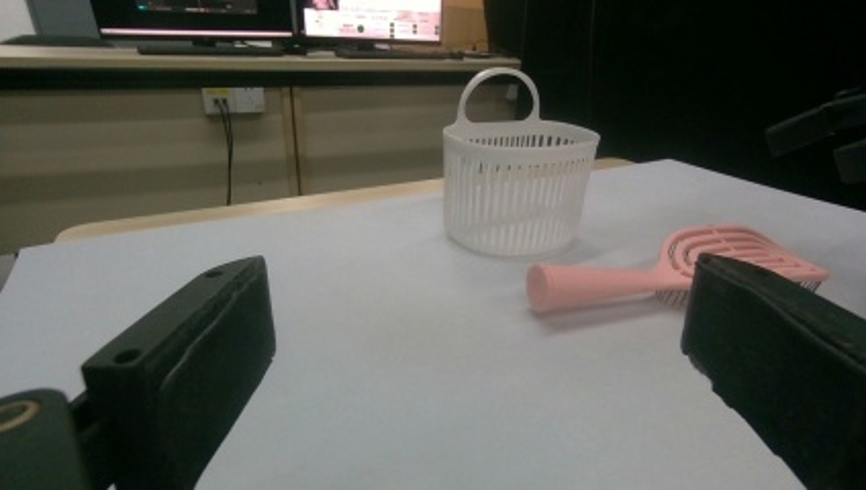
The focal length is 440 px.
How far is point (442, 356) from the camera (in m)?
0.254
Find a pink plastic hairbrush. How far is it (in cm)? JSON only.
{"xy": [564, 286], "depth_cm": 27.4}
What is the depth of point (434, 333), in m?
0.272
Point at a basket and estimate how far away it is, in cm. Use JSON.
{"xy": [517, 162], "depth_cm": 32.4}
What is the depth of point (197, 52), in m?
1.381
